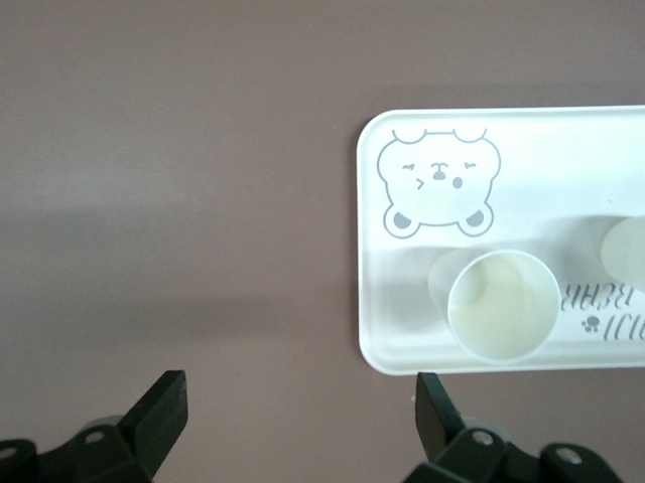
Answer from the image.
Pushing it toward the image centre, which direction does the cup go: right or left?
left

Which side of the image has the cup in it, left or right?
right

